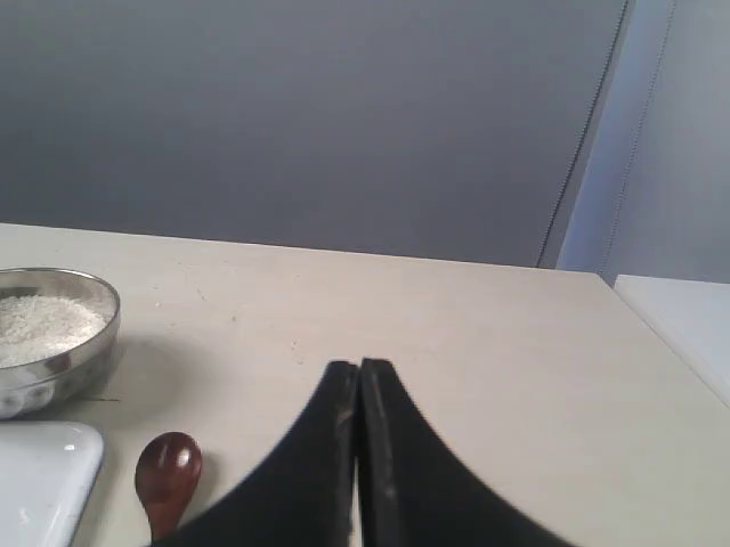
Question: Need the closer of the spot at pixel 301,498 and the spot at pixel 517,33 to the camera.
Answer: Closer: the spot at pixel 301,498

Question: Camera-to-spot at pixel 432,106 range?
Answer: It's about 0.916m away.

Question: The spot at pixel 659,211: less than 0.4m from camera?
Answer: nope

Question: How far does the spot at pixel 446,120 sit from the spot at pixel 159,377?
Answer: The distance is about 0.642m.

Question: Report the point-to-point distance between the spot at pixel 301,498 and the spot at pixel 659,211.
Answer: Roughly 1.086m.

Question: depth of the spot at pixel 446,120
Answer: 0.928m, roughly.

Question: Out of the spot at pixel 159,377 and the spot at pixel 486,276, which is closer in?
Answer: The spot at pixel 159,377 is closest.

